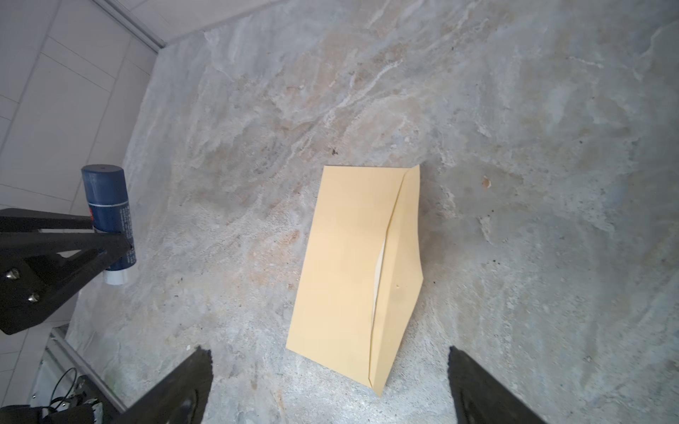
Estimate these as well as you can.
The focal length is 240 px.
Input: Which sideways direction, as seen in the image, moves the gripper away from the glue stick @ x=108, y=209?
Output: Right.
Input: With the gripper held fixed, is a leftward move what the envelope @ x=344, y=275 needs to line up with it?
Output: Yes.
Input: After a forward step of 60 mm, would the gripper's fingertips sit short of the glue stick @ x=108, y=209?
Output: Yes.
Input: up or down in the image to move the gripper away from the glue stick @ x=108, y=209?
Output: Down.
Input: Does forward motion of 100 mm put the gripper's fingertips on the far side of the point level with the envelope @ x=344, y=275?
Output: No.
